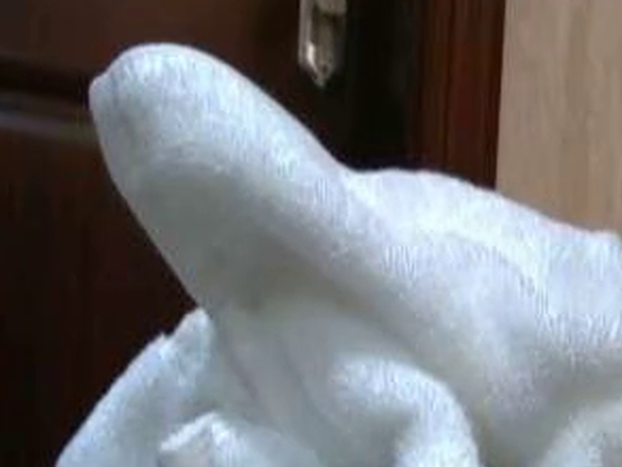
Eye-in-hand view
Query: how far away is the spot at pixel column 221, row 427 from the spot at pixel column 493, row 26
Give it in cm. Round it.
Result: 41 cm
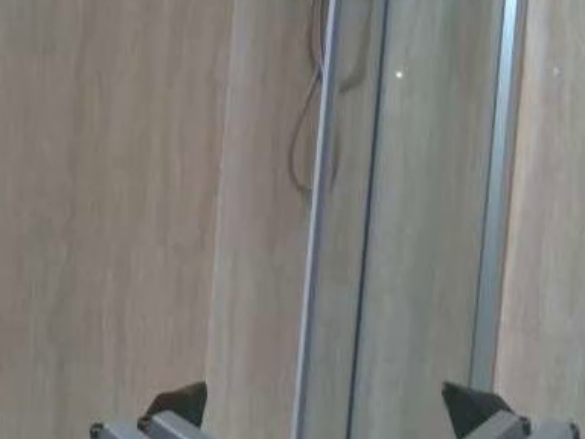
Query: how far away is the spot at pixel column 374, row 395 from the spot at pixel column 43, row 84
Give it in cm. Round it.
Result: 89 cm
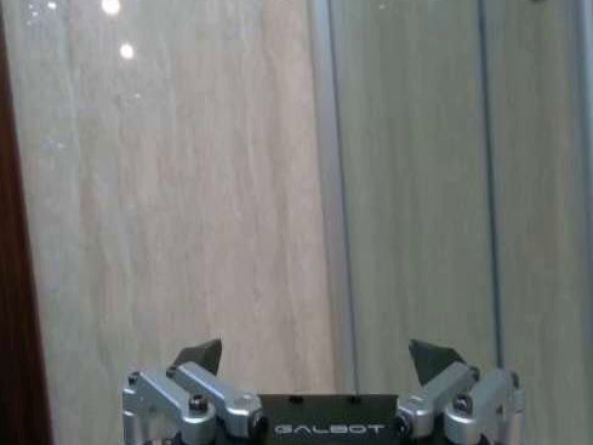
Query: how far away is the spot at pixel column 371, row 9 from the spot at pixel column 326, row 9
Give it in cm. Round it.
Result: 12 cm
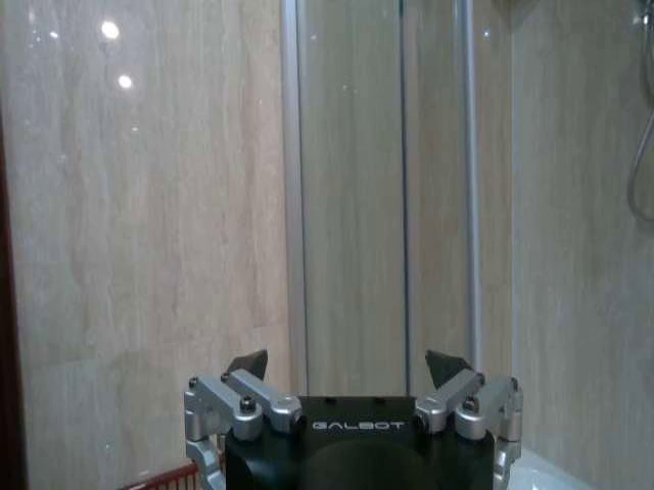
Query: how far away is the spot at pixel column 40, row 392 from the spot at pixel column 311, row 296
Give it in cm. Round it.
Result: 52 cm
